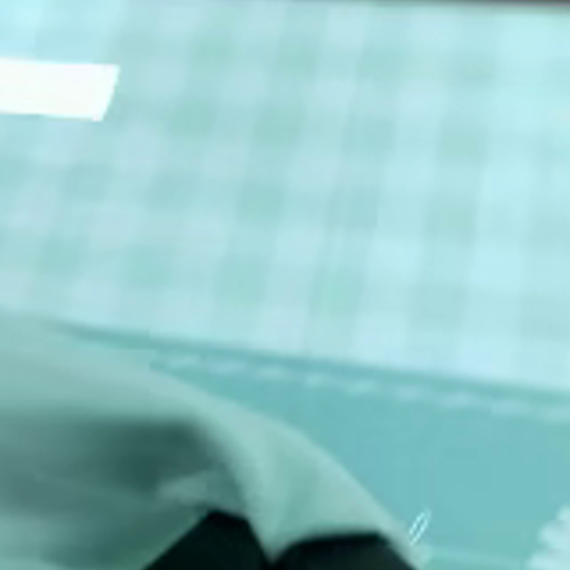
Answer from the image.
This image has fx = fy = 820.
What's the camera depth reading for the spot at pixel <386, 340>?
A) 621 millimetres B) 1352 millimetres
A
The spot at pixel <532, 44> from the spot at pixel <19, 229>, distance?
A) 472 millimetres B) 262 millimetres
A
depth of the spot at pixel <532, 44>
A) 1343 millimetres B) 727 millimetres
B
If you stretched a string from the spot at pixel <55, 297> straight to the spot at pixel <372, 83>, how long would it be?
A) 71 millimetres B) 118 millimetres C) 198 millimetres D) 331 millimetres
D
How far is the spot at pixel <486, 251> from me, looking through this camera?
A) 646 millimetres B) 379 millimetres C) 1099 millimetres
A
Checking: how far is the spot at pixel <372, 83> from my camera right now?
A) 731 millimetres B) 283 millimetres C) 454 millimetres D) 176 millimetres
A
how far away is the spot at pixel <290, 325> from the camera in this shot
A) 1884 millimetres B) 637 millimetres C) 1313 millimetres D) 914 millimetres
B
